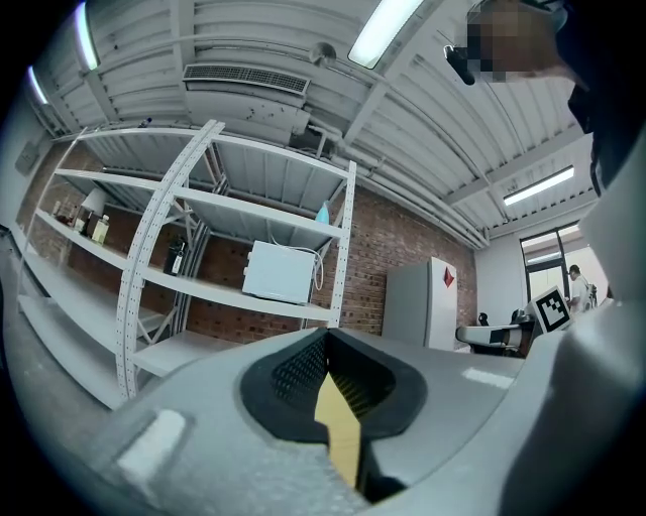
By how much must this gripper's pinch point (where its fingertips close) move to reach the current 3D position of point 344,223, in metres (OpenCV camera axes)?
(0.101, -0.217, 0.691)

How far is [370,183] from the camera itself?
1773mm

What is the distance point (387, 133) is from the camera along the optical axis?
1369mm

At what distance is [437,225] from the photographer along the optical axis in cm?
225.8

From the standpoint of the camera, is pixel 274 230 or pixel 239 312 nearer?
pixel 274 230

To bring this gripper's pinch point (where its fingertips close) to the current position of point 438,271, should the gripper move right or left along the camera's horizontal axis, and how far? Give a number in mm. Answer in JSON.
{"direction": "right", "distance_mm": 948}

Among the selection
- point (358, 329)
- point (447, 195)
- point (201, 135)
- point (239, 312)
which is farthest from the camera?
point (447, 195)

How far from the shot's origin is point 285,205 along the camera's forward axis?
1.33 meters

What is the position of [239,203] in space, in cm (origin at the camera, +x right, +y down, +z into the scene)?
(-38.9, -23.4, 63.2)

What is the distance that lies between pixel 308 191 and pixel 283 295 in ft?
2.72

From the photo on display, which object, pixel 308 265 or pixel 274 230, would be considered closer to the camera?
pixel 308 265

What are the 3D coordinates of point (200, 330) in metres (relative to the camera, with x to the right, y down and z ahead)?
(-0.963, 0.597, 0.920)

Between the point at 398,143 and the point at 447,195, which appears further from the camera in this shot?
the point at 447,195

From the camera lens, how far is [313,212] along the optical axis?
4.616 ft

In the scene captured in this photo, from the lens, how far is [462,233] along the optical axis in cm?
231.0

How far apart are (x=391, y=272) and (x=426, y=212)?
1237mm

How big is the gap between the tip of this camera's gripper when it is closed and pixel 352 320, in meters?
1.44

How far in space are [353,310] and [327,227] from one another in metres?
0.99

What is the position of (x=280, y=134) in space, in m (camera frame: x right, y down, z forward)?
(-0.443, -1.201, 1.271)

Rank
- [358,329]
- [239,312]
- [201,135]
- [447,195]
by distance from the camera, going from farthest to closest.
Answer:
[447,195], [358,329], [239,312], [201,135]

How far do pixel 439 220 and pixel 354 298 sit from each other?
6.419ft

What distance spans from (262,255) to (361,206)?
1.43m

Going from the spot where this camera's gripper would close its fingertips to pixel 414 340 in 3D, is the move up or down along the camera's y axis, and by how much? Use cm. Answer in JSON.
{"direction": "down", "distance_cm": 65.1}

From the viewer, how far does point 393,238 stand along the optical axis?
1807mm

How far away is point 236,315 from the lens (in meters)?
1.05

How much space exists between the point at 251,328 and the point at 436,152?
267.9 centimetres

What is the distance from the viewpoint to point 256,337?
107.0cm
